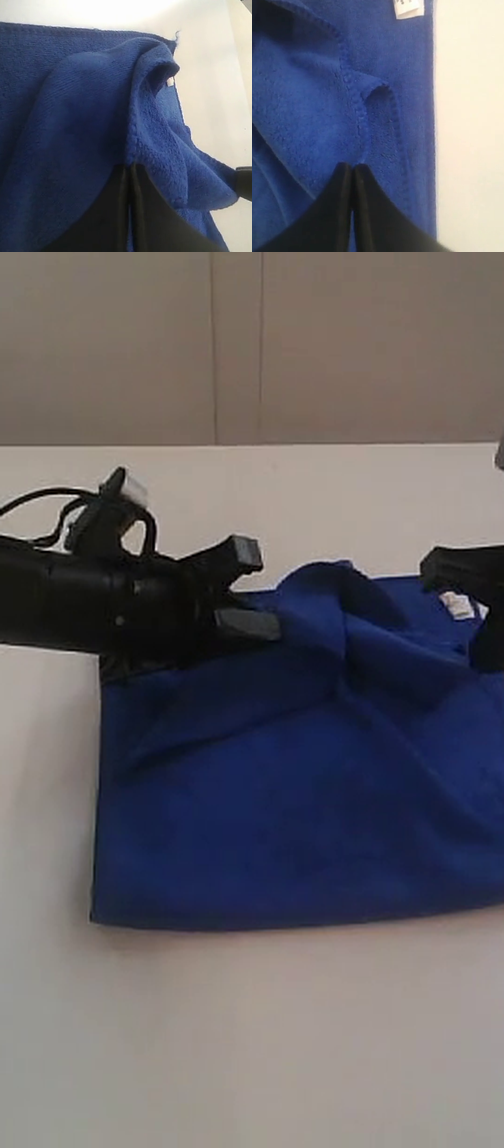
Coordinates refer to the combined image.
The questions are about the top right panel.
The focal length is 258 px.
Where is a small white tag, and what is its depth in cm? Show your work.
Pixel: (409, 8)
Edges: (394, 9), (423, 9)
Apparent size = 423 - 394 = 29 px
True size ~ 1.8 cm
Distance = focal length * true size / apparent size = 258 * 1.8 / 29 = 16.0 cm
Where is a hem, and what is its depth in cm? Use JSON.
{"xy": [354, 105], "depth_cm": 16.5}
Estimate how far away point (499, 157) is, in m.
0.150
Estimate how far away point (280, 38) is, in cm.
18.7
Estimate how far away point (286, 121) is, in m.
0.170
